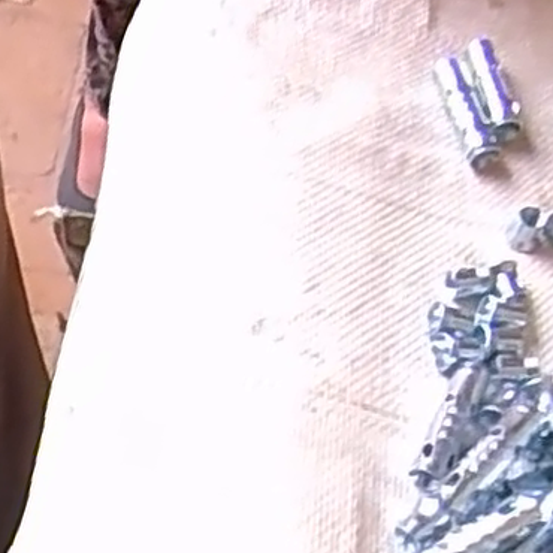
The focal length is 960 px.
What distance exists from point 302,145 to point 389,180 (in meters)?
0.03

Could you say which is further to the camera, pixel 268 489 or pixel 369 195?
pixel 369 195

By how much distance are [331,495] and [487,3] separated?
222mm

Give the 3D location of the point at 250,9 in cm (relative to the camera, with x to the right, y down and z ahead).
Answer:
(-1.0, -9.9, 36.3)

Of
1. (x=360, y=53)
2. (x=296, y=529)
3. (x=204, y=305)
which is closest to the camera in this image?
(x=296, y=529)

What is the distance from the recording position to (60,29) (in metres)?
1.03

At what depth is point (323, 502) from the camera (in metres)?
0.26

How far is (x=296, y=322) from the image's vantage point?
0.949ft

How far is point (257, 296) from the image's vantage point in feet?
0.95

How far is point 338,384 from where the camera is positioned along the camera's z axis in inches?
11.18

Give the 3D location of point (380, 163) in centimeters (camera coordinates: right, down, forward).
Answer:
(3.5, -3.9, 33.8)

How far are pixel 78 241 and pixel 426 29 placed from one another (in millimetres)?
408

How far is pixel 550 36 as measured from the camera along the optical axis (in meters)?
0.39

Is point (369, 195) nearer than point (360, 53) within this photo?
Yes

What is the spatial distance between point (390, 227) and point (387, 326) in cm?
3.8

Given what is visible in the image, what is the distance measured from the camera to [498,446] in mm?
271

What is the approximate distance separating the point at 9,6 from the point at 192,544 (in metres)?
0.91

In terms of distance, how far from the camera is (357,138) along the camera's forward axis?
1.111 ft

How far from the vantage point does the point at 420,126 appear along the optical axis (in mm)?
354

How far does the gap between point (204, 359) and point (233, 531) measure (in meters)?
0.05

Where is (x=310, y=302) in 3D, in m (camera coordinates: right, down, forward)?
(0.010, 0.008, 0.294)

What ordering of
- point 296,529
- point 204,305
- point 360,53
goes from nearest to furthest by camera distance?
point 296,529 < point 204,305 < point 360,53
